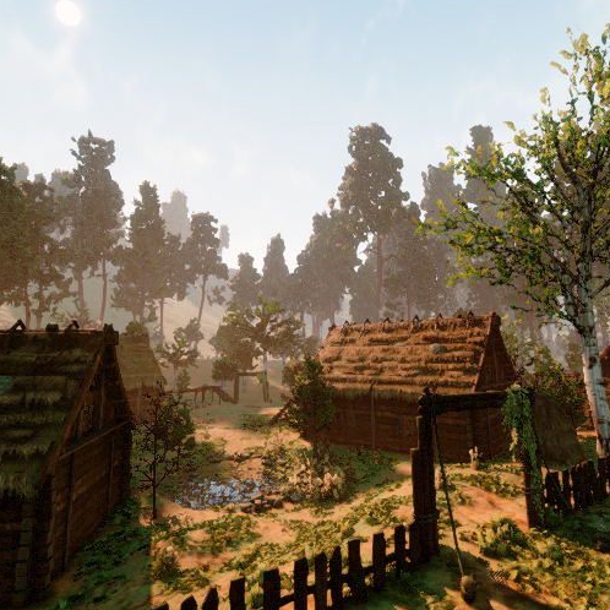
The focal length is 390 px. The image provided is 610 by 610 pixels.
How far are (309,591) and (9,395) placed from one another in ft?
38.3

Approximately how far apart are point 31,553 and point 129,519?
20.3ft

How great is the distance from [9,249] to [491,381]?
5903 cm

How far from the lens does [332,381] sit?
2672cm

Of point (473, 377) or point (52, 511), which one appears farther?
point (473, 377)

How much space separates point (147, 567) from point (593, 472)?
1423 cm

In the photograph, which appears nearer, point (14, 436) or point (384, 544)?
point (384, 544)

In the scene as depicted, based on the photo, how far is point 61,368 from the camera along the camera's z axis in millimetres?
14380

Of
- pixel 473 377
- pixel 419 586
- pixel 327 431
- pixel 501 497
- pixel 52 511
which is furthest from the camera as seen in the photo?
pixel 327 431

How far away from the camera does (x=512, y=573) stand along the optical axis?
8.37 m

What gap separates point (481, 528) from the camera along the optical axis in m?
10.9

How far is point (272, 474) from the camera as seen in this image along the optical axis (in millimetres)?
23834

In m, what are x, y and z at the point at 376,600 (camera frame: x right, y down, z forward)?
(1.43, 5.85, 8.03)

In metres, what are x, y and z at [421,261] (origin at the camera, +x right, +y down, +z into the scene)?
(23.04, -8.62, 76.25)

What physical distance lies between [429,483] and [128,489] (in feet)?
50.9

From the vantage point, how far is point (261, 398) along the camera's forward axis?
2038 inches

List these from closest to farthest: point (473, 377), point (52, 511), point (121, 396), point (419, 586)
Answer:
point (419, 586), point (52, 511), point (121, 396), point (473, 377)

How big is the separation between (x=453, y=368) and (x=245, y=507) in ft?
42.8

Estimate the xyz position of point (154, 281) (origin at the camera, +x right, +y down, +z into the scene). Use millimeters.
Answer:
(-28462, -4655, 74894)

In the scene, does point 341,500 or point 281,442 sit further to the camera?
point 281,442

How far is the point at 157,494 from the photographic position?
19.7m

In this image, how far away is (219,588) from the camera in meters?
10.6

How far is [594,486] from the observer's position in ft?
41.0
